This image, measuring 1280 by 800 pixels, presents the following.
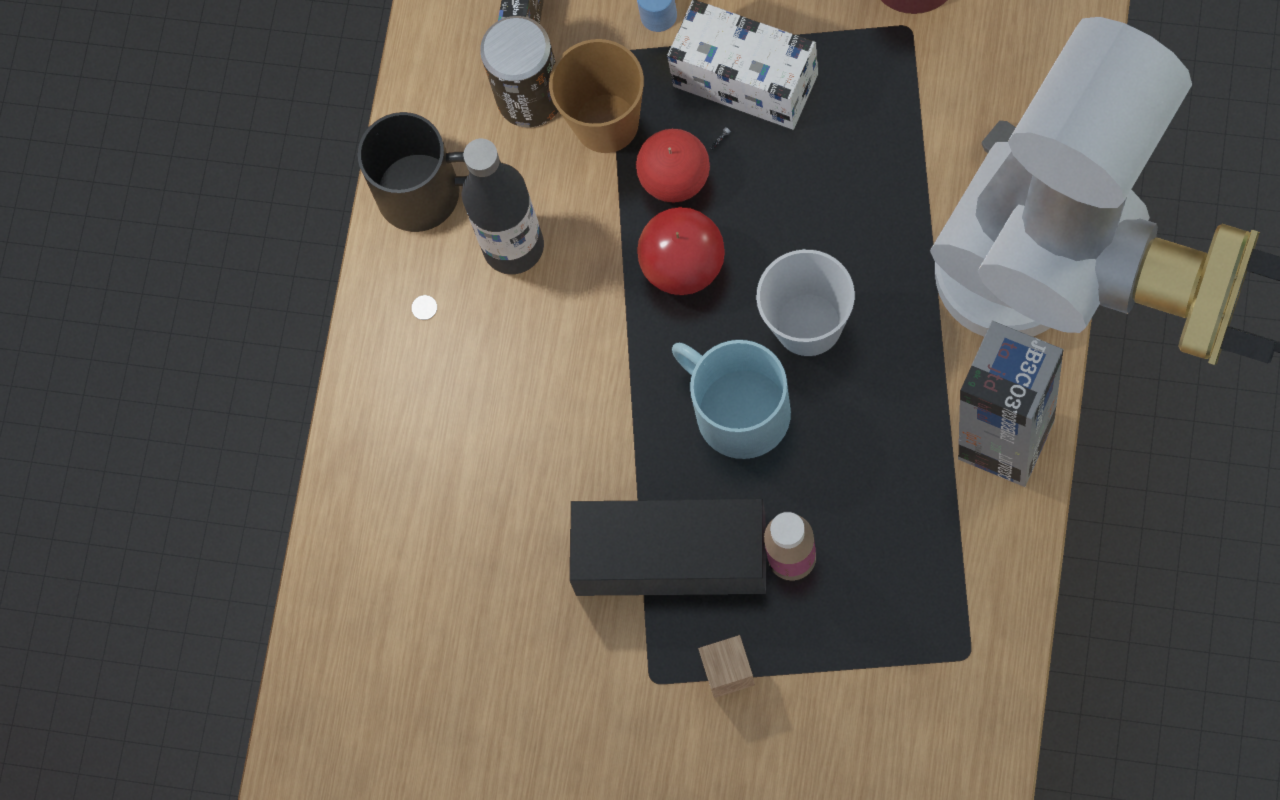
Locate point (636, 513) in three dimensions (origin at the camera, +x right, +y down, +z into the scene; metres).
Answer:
(-0.003, 0.103, 2.870)

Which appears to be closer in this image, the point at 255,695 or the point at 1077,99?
the point at 1077,99

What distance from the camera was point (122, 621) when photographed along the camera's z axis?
11.961ft

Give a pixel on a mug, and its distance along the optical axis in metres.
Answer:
(738, 396), 2.952 metres

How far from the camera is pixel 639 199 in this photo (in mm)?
3025

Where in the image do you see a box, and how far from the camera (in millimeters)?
(743,64), 2976 millimeters

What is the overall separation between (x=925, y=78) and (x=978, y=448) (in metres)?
0.398

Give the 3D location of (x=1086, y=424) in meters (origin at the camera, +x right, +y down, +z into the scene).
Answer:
(0.511, 0.028, 3.617)

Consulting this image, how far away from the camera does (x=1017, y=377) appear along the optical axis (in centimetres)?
271.8

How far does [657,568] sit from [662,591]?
46 mm

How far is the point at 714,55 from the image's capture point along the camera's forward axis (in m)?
2.981

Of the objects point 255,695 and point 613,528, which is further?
point 255,695

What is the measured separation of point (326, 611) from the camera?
2.929 m

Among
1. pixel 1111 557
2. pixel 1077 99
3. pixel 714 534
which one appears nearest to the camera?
pixel 1077 99

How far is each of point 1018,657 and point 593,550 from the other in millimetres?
397

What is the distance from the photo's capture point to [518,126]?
120.47 inches

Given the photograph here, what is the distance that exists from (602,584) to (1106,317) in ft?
3.304

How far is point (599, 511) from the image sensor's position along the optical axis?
2874 mm

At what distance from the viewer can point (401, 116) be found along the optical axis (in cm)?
296.5
